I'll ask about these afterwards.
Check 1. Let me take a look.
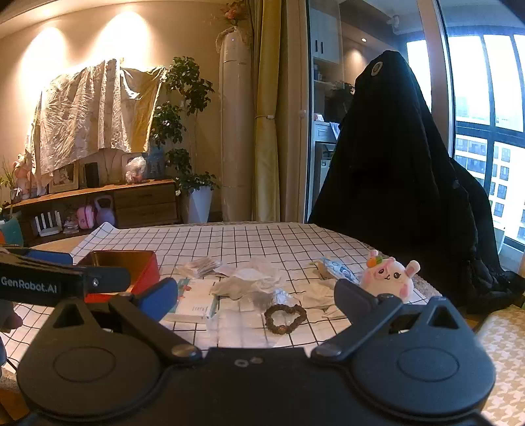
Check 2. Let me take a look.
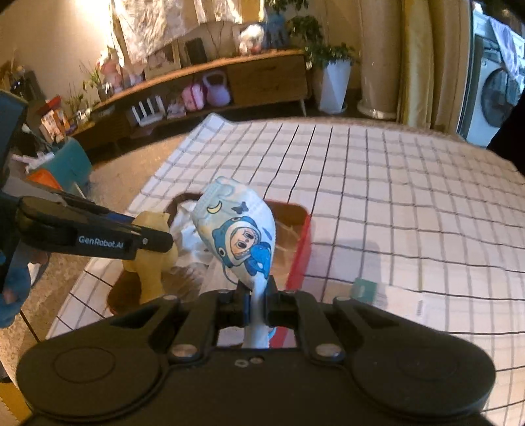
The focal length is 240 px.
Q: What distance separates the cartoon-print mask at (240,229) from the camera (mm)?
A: ~116 mm
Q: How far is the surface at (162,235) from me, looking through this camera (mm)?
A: ~186 mm
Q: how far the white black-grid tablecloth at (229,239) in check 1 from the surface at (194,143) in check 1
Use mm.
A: ~1527 mm
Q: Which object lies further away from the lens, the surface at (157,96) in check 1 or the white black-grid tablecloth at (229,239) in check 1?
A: the surface at (157,96) in check 1
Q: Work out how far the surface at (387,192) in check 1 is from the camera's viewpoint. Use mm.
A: ~742 mm
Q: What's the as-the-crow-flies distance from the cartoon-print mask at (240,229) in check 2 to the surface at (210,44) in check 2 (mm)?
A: ~1937 mm
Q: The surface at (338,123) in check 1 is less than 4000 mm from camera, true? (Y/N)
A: Y
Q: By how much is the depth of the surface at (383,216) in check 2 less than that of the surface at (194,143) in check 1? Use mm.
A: 1688 mm
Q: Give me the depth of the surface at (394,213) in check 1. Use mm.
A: ~713 mm
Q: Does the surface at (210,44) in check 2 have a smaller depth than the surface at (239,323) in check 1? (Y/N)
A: N
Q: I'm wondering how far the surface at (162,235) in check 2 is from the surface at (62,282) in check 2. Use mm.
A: ~332 mm
